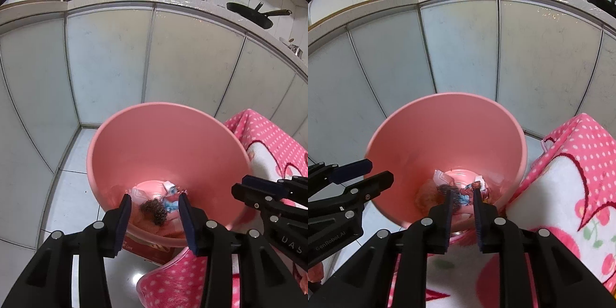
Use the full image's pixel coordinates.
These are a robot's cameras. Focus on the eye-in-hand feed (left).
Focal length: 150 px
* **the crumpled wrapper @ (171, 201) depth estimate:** 318 mm
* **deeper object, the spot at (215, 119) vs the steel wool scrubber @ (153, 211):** the steel wool scrubber @ (153, 211)
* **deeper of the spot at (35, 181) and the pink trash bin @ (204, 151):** the spot at (35, 181)
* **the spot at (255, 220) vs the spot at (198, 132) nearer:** the spot at (255, 220)
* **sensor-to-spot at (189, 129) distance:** 266 mm
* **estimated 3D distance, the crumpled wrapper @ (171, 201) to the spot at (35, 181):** 517 mm
